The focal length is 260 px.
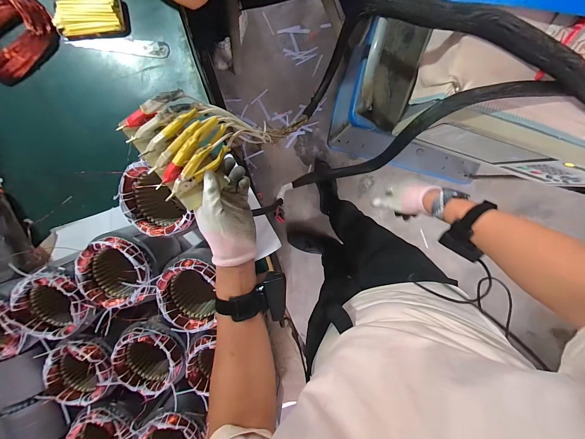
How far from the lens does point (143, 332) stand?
0.54 metres

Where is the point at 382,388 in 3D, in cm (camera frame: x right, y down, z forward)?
(9.3, 17.4, 27.3)

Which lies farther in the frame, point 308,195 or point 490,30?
point 308,195

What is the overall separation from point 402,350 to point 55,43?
91.3 cm

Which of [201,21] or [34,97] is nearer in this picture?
[34,97]

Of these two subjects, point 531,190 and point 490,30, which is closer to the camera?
point 490,30

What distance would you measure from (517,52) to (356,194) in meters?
0.96

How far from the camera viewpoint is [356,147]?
121.1cm

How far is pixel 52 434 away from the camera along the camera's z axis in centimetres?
61.5

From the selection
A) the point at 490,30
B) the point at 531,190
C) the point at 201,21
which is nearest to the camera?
the point at 490,30

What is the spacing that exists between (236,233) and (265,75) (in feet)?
3.92

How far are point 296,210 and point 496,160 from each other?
2.919 feet

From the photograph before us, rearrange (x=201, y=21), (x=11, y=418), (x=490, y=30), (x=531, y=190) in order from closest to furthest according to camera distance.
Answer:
(x=490, y=30) → (x=11, y=418) → (x=201, y=21) → (x=531, y=190)

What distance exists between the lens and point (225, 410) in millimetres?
347

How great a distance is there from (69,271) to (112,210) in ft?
0.56

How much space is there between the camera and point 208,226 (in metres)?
0.37

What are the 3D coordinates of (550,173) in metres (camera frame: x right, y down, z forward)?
(0.587, -0.106, 0.602)

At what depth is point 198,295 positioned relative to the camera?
0.58 meters

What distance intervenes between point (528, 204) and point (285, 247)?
1316 millimetres

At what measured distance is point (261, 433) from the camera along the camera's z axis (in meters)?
0.34

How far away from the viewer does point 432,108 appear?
0.47 metres

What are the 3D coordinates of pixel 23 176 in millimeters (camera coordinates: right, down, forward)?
(-684, -109, 672)

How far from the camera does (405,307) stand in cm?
43.4
